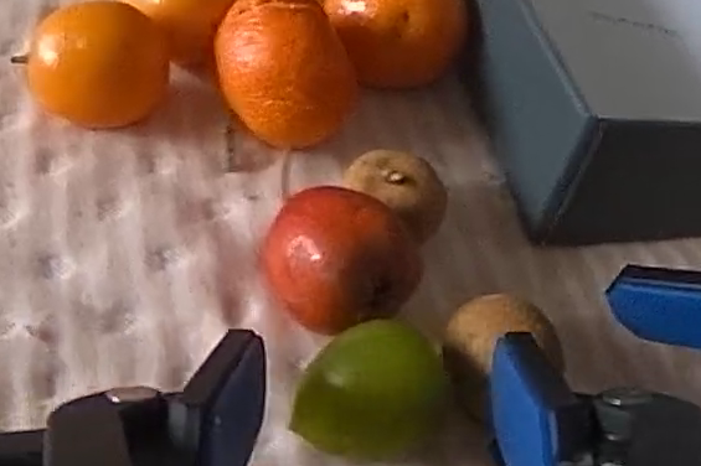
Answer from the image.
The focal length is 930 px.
Which image direction, left or right, takes a centred tool away from the grey box near column 695, row 51?
A: left
B: right
A: left
If the photo were mistakenly rotated 180 degrees and then flipped left-to-right, which side of centre would the grey box near column 695, row 51 be on, left or right?
A: right
B: left
A: right
